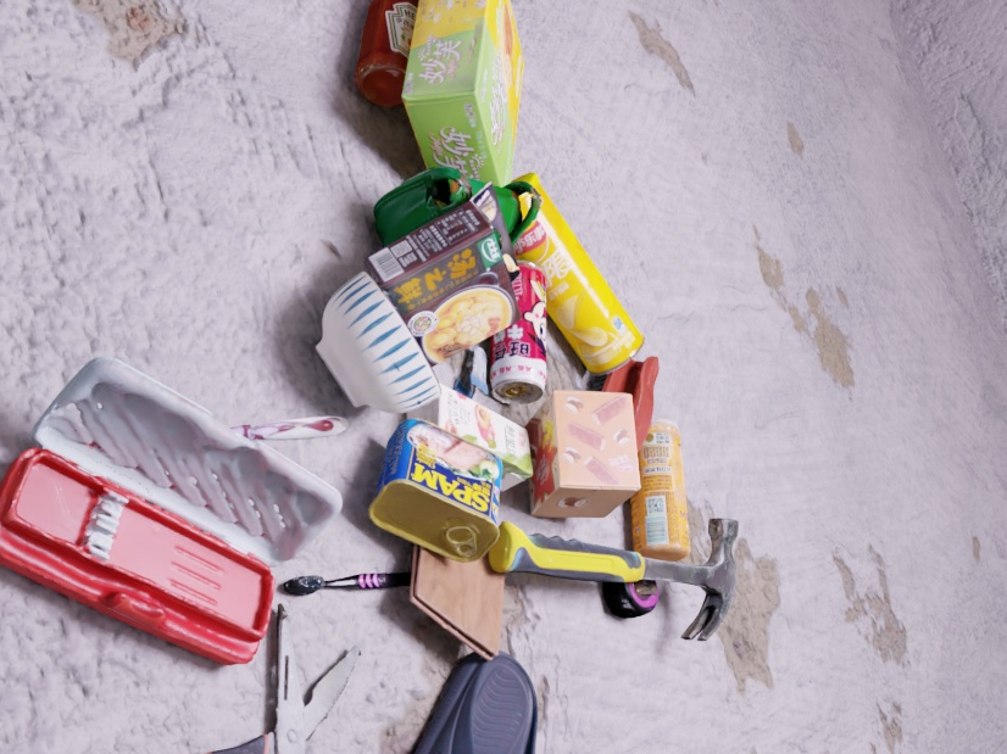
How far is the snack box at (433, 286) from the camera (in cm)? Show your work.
Endpoints: (367, 273), (496, 197)
True span ≈ 12.5 cm
Span in the image = √((496 − 367)² + (273 − 197)²) = 150 px
Focal length ≈ 1120 px
Depth = focal length × true span ÷ span in the image = 1120 × 12.5 ÷ 150 = 93.3 cm
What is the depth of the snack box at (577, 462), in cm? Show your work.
Endpoints: (583, 391), (583, 517)
True span ≈ 11.7 cm
Span in the image = 517 − 391 = 126 px
Depth = focal length × true span ÷ span in the image = 1120 × 11.7 ÷ 126 = 104.0 cm
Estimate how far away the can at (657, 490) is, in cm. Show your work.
Endpoints: (654, 421), (665, 560)
True span ≈ 14.7 cm
Span in the image = √((665 − 654)² + (560 − 421)²) = 139 px
Depth = focal length × true span ÷ span in the image = 1120 × 14.7 ÷ 139 = 118.4 cm
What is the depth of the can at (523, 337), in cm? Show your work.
Endpoints: (519, 262), (519, 404)
True span ≈ 13.7 cm
Span in the image = 404 − 262 = 142 px
Depth = focal length × true span ÷ span in the image = 1120 × 13.7 ÷ 142 = 108.1 cm
